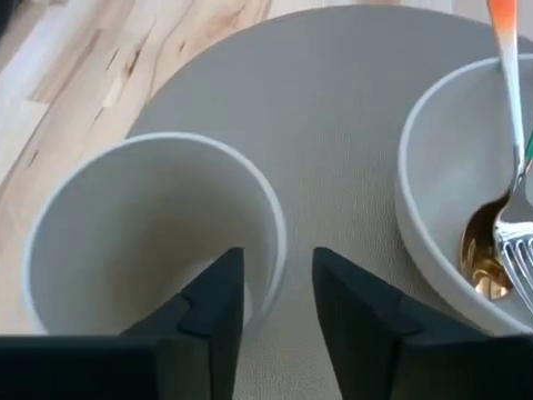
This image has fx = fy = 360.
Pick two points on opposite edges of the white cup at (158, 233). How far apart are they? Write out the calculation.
Real span: about 8.5 cm
Opposite edges: (34, 233), (287, 233)
Span in pixels = 287 - 34 = 253 px
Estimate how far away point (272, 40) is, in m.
0.305
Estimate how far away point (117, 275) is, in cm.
15.9
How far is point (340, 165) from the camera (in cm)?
24.8
